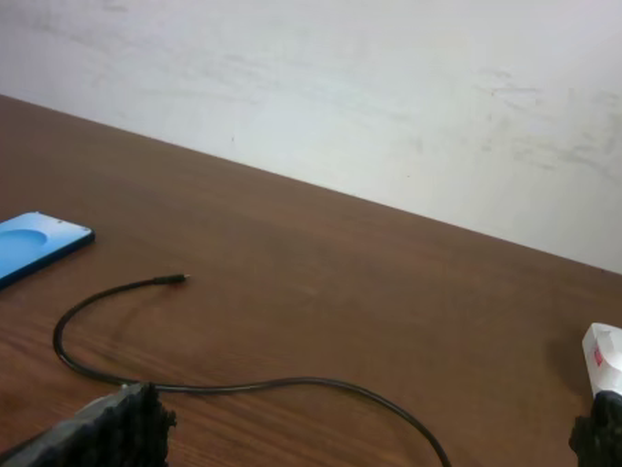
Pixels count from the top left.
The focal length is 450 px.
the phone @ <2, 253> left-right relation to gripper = Left.
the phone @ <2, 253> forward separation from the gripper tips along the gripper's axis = 10.2 in.
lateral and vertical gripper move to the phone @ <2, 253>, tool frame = 12.4 in to the left; 3.5 in down.
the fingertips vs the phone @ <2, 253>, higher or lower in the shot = Lower.
